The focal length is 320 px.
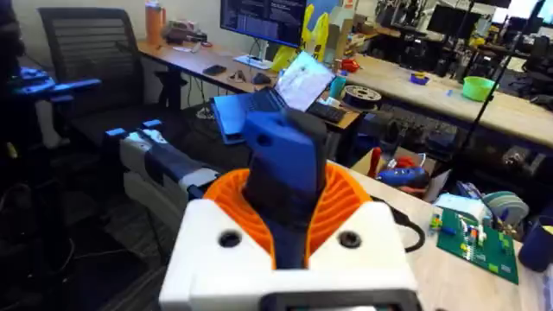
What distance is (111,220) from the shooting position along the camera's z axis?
1.697 m

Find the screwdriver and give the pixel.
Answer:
(285,174)

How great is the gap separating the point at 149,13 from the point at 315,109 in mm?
1316

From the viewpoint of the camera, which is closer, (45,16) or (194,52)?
(45,16)

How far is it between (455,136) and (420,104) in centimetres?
86.2

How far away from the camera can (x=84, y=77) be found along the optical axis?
1.746 m

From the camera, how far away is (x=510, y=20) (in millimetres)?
4635

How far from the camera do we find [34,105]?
102.4cm

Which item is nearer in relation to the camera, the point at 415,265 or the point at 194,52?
the point at 415,265

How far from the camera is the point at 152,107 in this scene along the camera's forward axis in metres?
1.960

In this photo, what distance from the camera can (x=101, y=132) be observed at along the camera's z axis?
161.7 centimetres

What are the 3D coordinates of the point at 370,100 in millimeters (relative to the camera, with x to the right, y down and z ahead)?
(456, -256, 1602)

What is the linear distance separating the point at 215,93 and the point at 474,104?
2247 mm

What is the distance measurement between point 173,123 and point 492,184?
2057 millimetres

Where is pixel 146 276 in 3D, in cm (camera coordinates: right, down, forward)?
(-61.5, 57.6, 145.5)

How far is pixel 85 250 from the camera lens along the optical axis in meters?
1.518

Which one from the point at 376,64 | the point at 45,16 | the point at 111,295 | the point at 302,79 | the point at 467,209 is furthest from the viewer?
the point at 376,64

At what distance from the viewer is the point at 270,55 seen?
6.953ft
